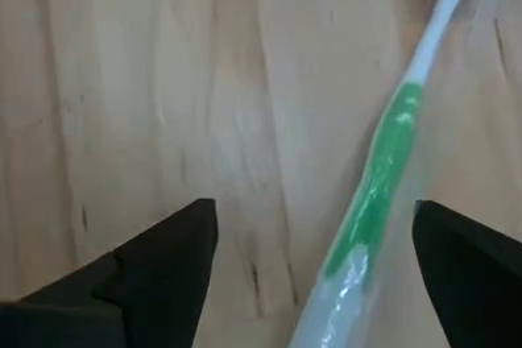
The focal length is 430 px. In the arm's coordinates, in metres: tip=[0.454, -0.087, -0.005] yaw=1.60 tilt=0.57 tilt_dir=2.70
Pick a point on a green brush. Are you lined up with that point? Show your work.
Green brush: pixel (386, 169)
Going straight down, the gripper lands at: (303, 216)
Offset right in the image: about 0.023 m
Offset up in the image: about 0.013 m
Image right, in the arm's axes = (cos(yaw), sin(yaw)) = (cos(1.60), sin(1.60)) = (-0.029, 1.000)
Image up, in the arm's axes = (-sin(yaw), cos(yaw)) = (-1.000, -0.029)
Move = offset right * image right + offset up * image up = 0.023 * (-0.029, 1.000) + 0.013 * (-1.000, -0.029) = (-0.014, 0.023) m
New position = tip + move = (0.454, -0.087) + (-0.014, 0.023) = (0.440, -0.064) m
Length of the move = sqrt((-0.014)^2 + 0.023^2) = 0.027 m
Lined up (within 0.02 m)? 0.027 >= 0.02, so no
